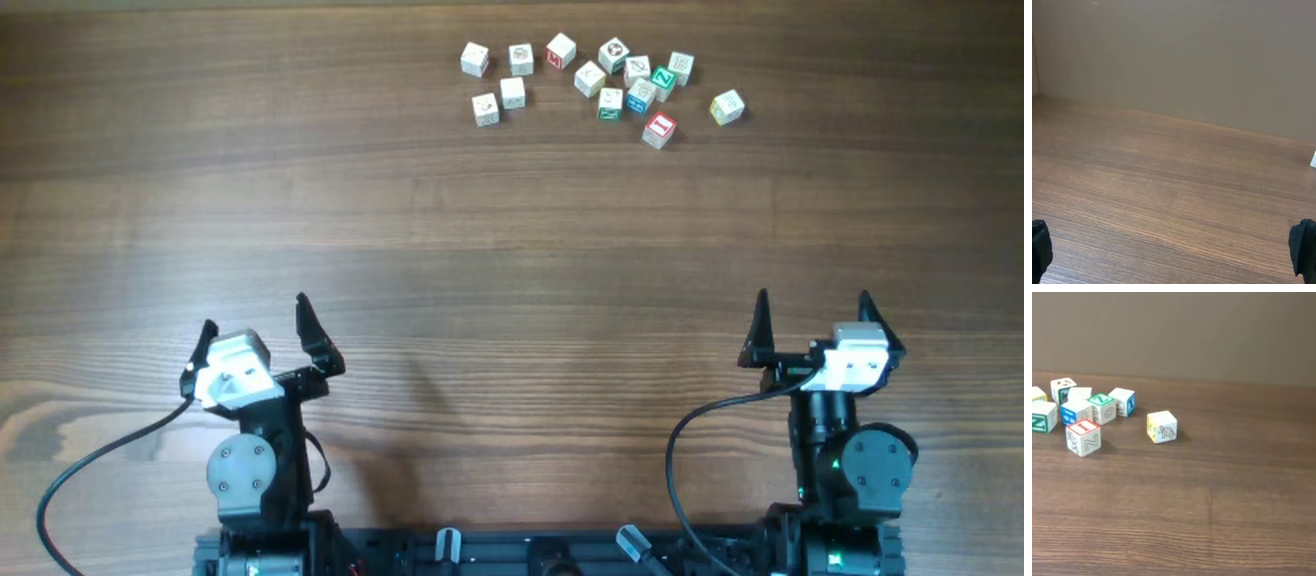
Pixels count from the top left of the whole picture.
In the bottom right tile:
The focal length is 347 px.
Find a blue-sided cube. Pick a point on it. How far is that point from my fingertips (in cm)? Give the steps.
Where the fingertips would meet: pixel (1191, 515), depth ~ 9.5 cm
Blue-sided cube: pixel (1075, 415), depth ~ 44.3 cm
Ahead = object depth - fingertip depth = 44.3 - 9.5 = 34.8 cm
Right of the fingertips ~ -15.1 cm
Down from the fingertips ~ 0.0 cm
Straight-line distance = sqrt(ahead**2 + right**2 + down**2) = sqrt(34.8**2 + (-15.1)**2 + 0.0**2) = 37.9 cm
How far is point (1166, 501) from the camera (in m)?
0.354
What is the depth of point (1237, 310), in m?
0.599
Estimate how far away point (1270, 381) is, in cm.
66.3
